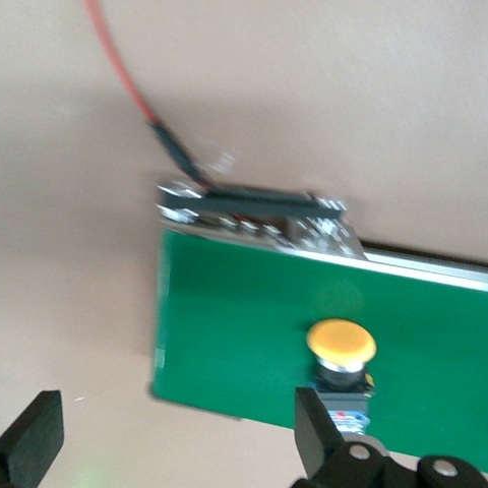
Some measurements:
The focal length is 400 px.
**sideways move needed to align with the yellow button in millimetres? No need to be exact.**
right: 96

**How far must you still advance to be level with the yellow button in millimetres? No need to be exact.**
93

